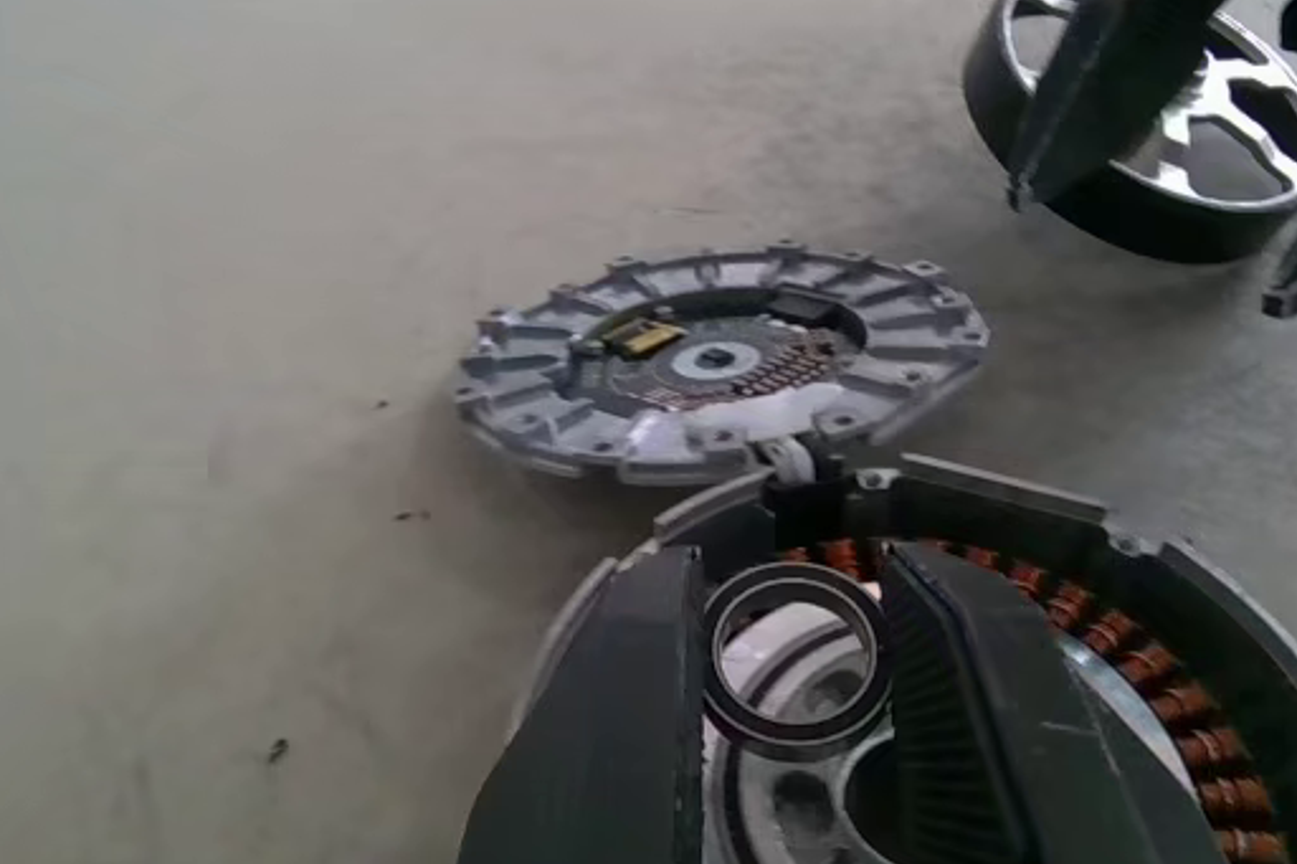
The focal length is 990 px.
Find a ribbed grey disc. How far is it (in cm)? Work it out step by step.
Pixel: (652, 373)
Edge pixels: (454, 391), (986, 339)
Apparent size = sqrt((986 - 454)^2 + (391 - 339)^2) = 535 px
Real size ≈ 8.8 cm
Depth = focal length * real size / apparent size = 990 * 8.8 / 535 = 16.3 cm
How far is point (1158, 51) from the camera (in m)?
0.160
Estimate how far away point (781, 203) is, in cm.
22.4
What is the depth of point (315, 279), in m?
0.206
